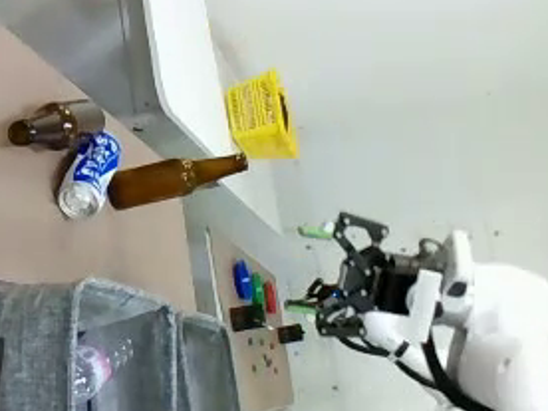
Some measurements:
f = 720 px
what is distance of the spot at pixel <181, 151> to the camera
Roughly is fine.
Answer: 5 feet
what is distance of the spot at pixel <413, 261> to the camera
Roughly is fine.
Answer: 3 feet
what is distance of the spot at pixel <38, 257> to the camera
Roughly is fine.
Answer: 2 feet
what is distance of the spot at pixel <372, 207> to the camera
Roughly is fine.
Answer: 12 feet
